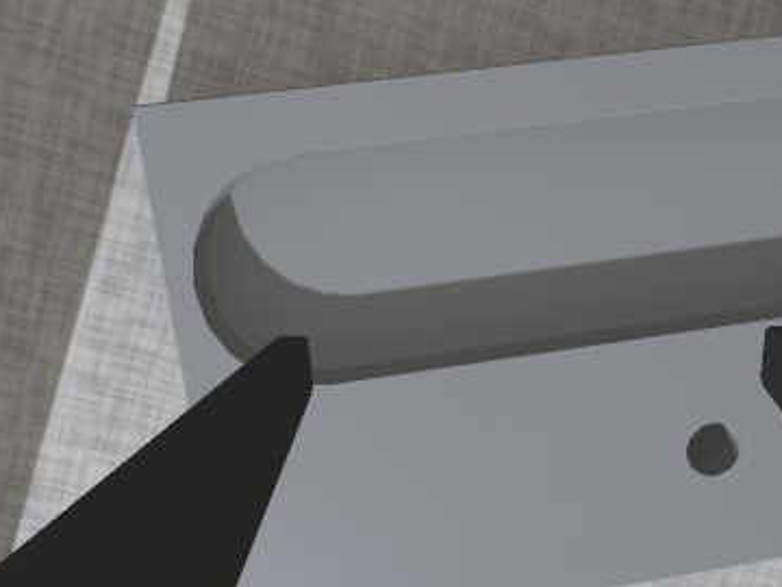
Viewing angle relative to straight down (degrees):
11
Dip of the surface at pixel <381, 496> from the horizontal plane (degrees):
0
